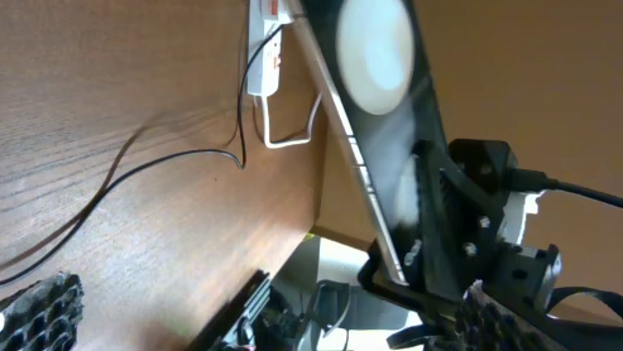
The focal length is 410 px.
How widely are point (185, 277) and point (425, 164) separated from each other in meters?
0.402

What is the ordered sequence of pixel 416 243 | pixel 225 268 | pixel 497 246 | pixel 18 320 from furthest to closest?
pixel 225 268 > pixel 497 246 > pixel 416 243 > pixel 18 320

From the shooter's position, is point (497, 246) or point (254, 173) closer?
point (497, 246)

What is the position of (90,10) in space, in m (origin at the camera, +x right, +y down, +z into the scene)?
(-0.175, -0.130, 0.304)

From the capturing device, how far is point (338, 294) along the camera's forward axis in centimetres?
261.6

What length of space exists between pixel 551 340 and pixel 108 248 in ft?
1.268

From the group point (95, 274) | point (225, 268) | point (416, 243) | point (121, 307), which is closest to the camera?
point (416, 243)

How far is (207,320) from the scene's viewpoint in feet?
1.984

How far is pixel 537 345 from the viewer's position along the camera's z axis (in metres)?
0.078

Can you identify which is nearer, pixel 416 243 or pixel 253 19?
pixel 416 243

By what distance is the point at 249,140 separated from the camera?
615 mm

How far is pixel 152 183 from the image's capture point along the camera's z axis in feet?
1.374

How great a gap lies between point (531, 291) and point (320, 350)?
2.890 m

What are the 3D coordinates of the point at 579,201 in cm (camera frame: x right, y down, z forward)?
(51.0, 4.8, 82.4)

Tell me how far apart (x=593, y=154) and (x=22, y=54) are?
890mm

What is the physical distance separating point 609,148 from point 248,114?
658mm

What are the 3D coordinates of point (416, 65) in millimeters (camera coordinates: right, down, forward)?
(49, -53, 196)

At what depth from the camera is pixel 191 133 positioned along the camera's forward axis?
0.467 metres

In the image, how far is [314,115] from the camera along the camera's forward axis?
86.3cm

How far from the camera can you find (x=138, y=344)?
1.491ft

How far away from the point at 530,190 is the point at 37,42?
1.152ft

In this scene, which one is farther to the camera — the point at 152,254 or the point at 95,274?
the point at 152,254

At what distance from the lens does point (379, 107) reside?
0.583 ft
